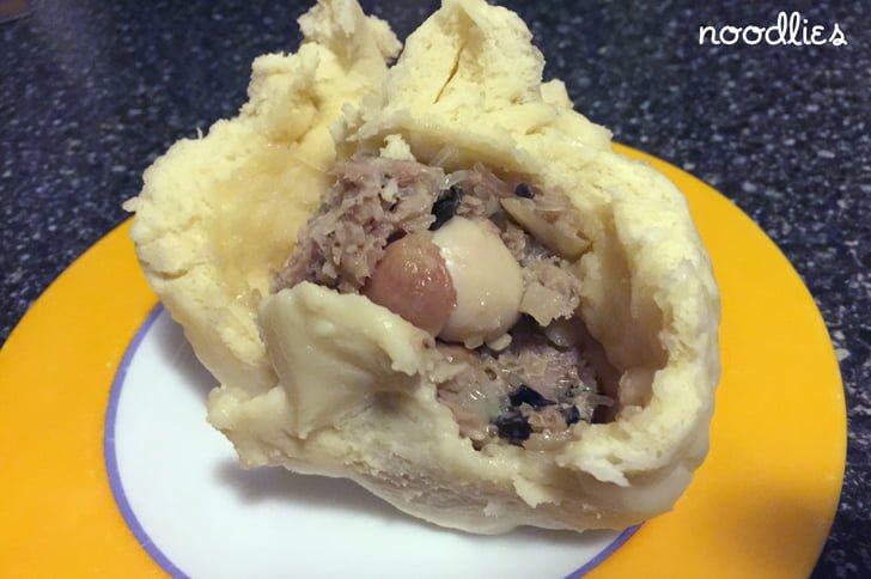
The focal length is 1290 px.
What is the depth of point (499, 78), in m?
0.266
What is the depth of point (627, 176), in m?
0.251
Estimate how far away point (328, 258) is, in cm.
25.5
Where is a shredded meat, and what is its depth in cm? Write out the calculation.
Location: (483, 373)
Edge pixels: (340, 170), (591, 419)
Apparent span = √((591 − 340)² + (419 − 170)²) = 354 px
True span ≈ 7.0 cm
Depth = focal length × true span / apparent span = 1290 × 7.0 / 354 = 25.5 cm
